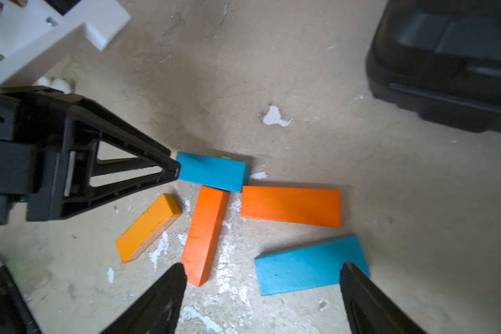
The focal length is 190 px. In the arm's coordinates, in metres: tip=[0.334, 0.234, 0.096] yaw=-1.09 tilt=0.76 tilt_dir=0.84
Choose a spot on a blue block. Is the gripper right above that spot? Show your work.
Blue block: at (308, 267)
Going straight down, the gripper lands at: (289, 249)
Gap right in the image ≈ 0.016 m
Gap up in the image ≈ -0.013 m
Image right, in the arm's axes = (cos(yaw), sin(yaw)) = (cos(-1.09), sin(-1.09)) = (0.462, -0.887)
Image up, in the arm's axes = (-sin(yaw), cos(yaw)) = (0.887, 0.462)
Move = gap right × image right + gap up × image up = 0.016 × (0.462, -0.887) + (-0.013) × (0.887, 0.462) = (-0.004, -0.020) m
New position = tip + move = (0.334, 0.234) + (-0.004, -0.020) = (0.330, 0.214) m
Length of the move = √((-0.004)² + (-0.020)²) = 0.02040 m
Lined up (within 0.02 m)? 0.02040 ≥ 0.02, so no
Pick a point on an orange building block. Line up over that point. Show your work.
Orange building block: at (163, 211)
Going straight down, the gripper lands at: (289, 249)
Gap right in the image ≈ -0.141 m
Gap up in the image ≈ 0.028 m
Image right, in the arm's axes = (cos(yaw), sin(yaw)) = (cos(-1.09), sin(-1.09)) = (0.462, -0.887)
Image up, in the arm's axes = (-sin(yaw), cos(yaw)) = (0.887, 0.462)
Move = gap right × image right + gap up × image up = -0.141 × (0.462, -0.887) + 0.028 × (0.887, 0.462) = (-0.040, 0.138) m
New position = tip + move = (0.334, 0.234) + (-0.040, 0.138) = (0.294, 0.372) m
Length of the move = √((-0.040)² + 0.138²) = 0.144 m
Lined up before the move (within 0.02 m)? 0.144 ≥ 0.02, so no
